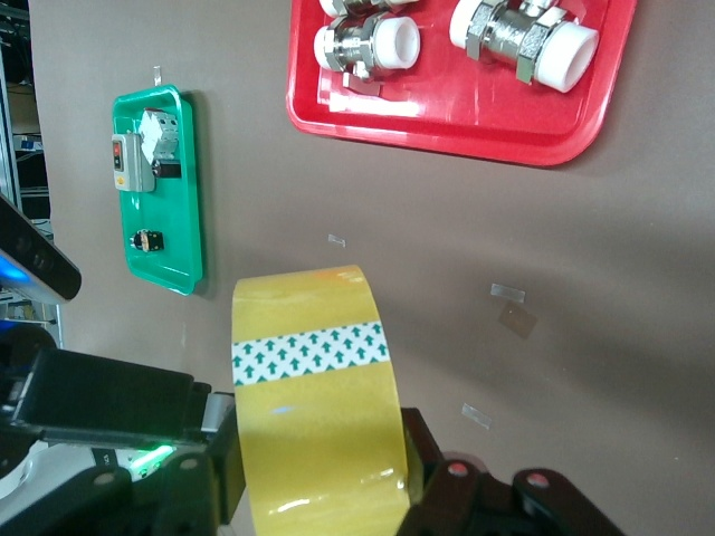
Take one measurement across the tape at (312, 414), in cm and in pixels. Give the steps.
Physical size ≈ 4.9 cm
Edges: (236, 416), (396, 397)
Apparent size = √((396 - 236)² + (416 - 397)²) = 161 px
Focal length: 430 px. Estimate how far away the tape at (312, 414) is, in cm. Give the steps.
Depth = focal length · physical size / apparent size = 430 · 4.9 / 161 = 13.1 cm
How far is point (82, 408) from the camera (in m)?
0.21
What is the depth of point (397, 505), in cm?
13.5
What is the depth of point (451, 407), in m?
0.44
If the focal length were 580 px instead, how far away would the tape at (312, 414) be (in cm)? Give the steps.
Depth = focal length · physical size / apparent size = 580 · 4.9 / 161 = 17.7 cm
